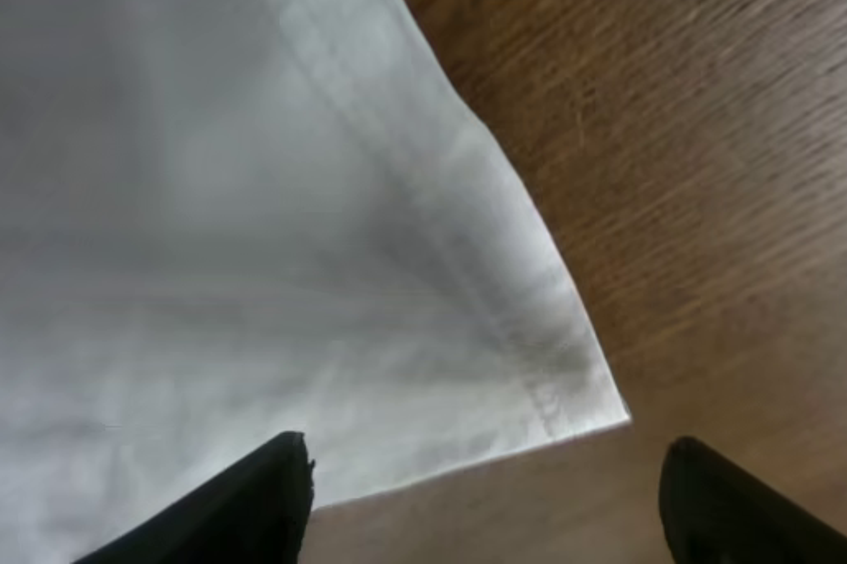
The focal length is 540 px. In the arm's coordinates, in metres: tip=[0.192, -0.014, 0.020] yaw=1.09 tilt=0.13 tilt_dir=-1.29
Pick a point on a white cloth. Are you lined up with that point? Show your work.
White cloth: at (262, 258)
Spot straight below the gripper: (498, 350)
Offset right in the image ≈ -0.052 m
Offset up in the image ≈ 0.021 m
Image right, in the arm's axes = (cos(yaw), sin(yaw)) = (cos(1.09), sin(1.09)) = (0.462, 0.887)
Image up, in the arm's axes = (-sin(yaw), cos(yaw)) = (-0.887, 0.462)
Move = offset right × image right + offset up × image up = -0.052 × (0.462, 0.887) + 0.021 × (-0.887, 0.462) = (-0.043, -0.036) m
Target = tip + move = (0.192, -0.014) + (-0.043, -0.036) = (0.149, -0.050) m
Length of the move = √((-0.043)² + (-0.036)²) = 0.056 m
Lined up (within 0.02 m)? 0.056 ≥ 0.02, so no
